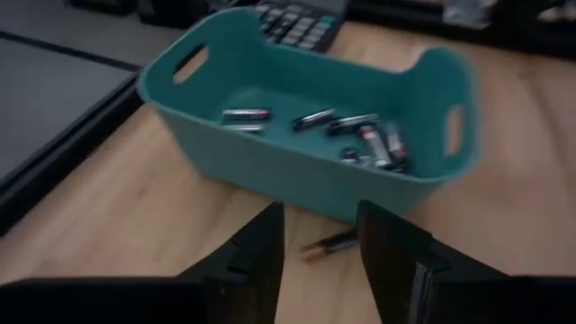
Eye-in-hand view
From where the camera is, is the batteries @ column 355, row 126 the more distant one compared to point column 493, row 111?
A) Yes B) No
B) No
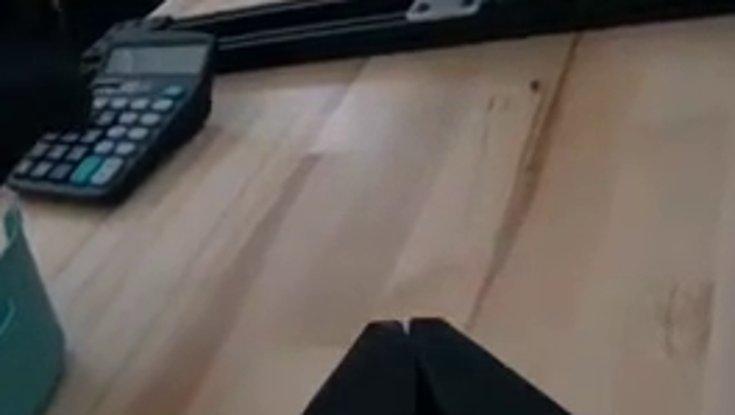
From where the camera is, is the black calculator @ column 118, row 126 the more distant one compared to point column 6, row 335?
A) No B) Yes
B) Yes
